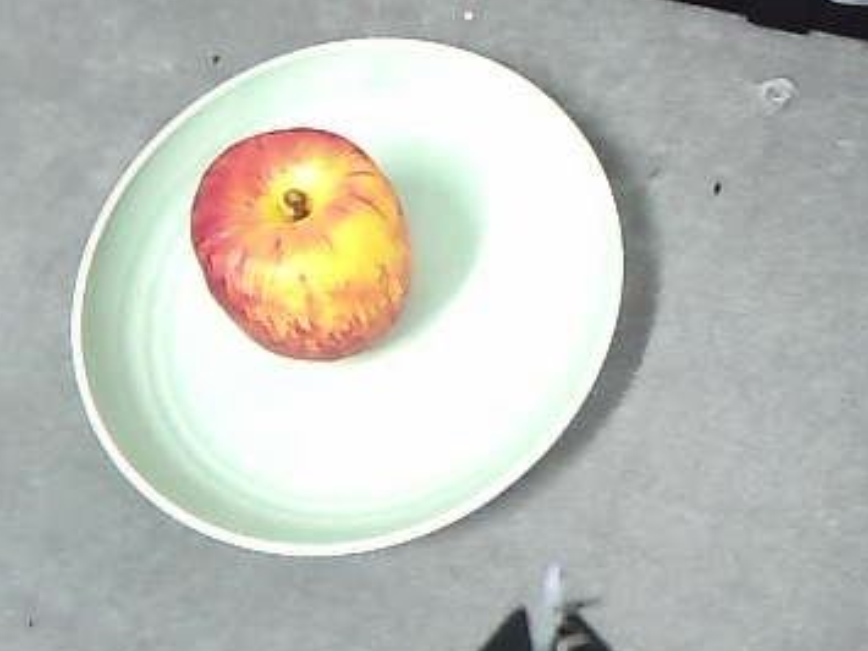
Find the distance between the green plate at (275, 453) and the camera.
~38.9 cm
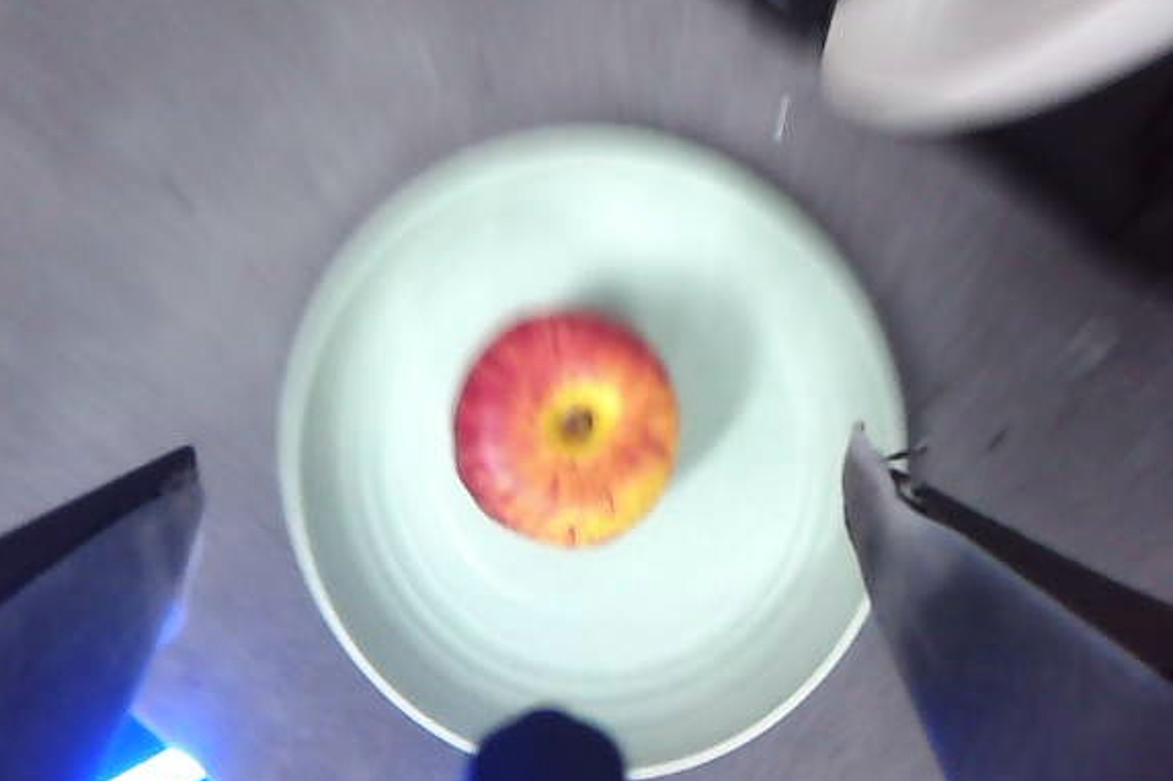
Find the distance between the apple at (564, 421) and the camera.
~25.8 cm
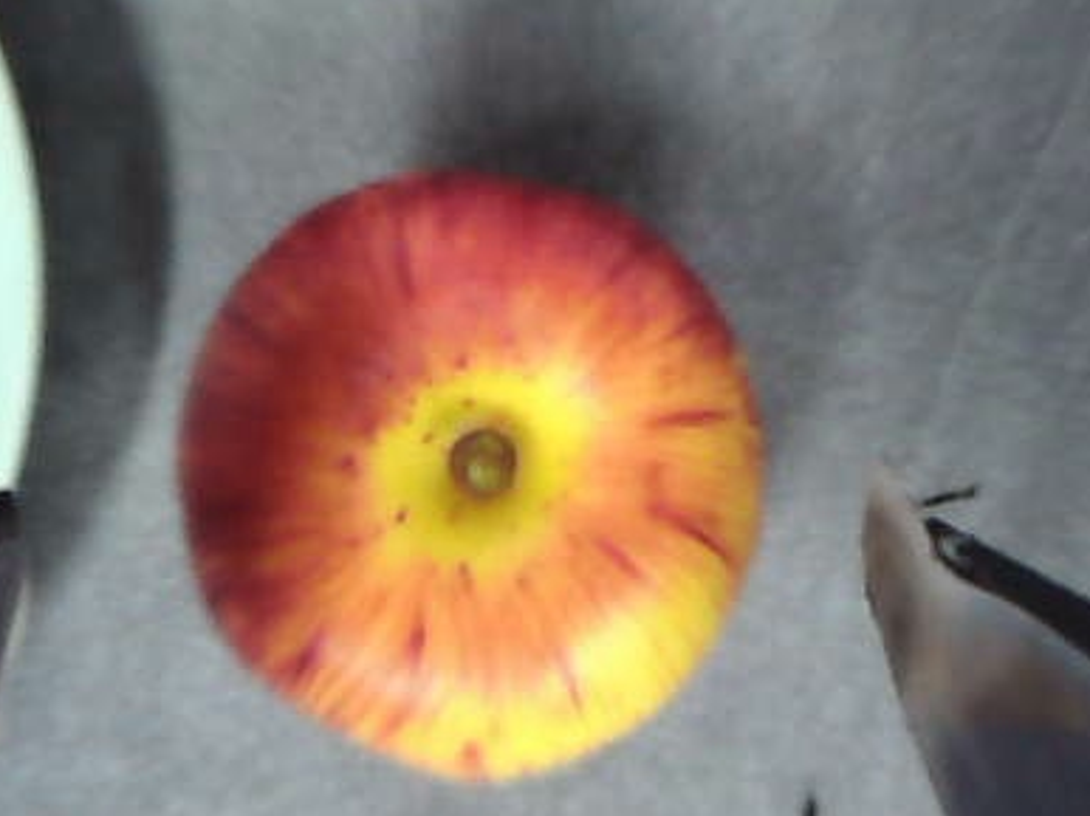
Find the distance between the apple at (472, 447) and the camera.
~13.9 cm
